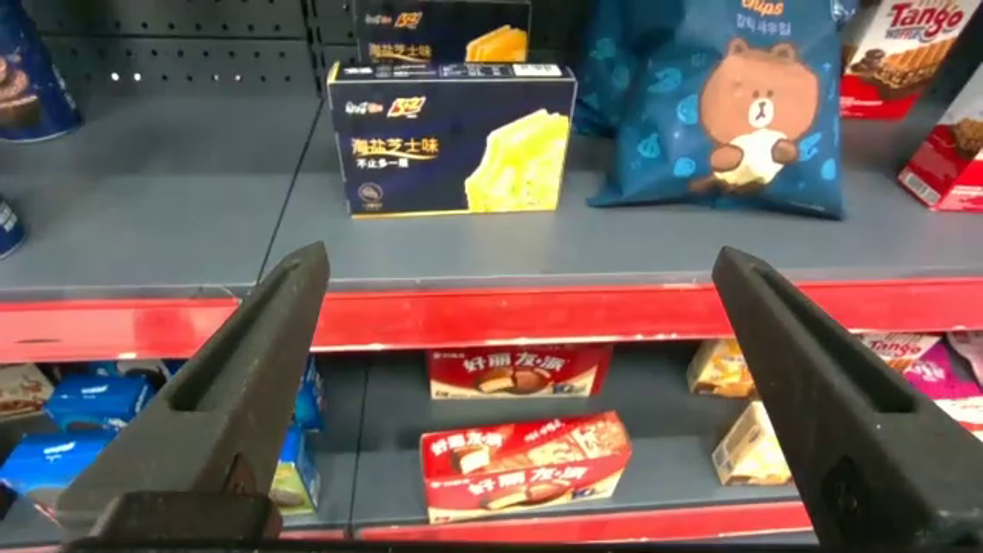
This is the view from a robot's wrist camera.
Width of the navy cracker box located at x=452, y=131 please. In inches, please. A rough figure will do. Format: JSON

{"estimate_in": 4}

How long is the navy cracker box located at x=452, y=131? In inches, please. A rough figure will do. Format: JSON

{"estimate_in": 6}

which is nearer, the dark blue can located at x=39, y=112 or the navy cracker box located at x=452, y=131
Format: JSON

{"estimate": "navy cracker box"}

